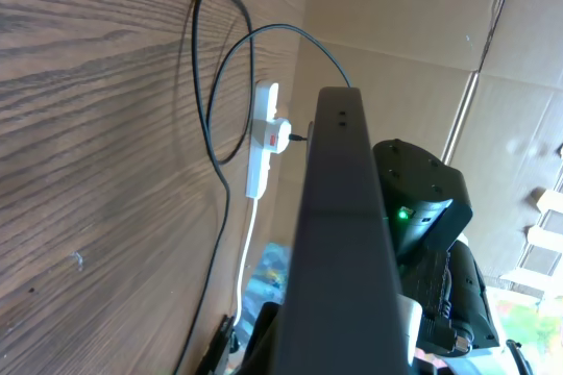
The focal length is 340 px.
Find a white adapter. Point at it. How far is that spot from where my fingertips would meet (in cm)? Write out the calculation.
Where the fingertips would meet: at (309, 307), depth ≈ 9.5 cm
White adapter: at (271, 129), depth ≈ 54.4 cm
Ahead = object depth - fingertip depth = 54.4 - 9.5 = 44.9 cm
Right of the fingertips ≈ -6.5 cm
Down from the fingertips ≈ -12.7 cm
Total distance = √(ahead² + right² + down²) = √(44.9² + (-6.5)² + (-12.7)²) = 47.1 cm
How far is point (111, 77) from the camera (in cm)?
20.2
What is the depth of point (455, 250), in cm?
26.1
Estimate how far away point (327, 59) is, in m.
0.859
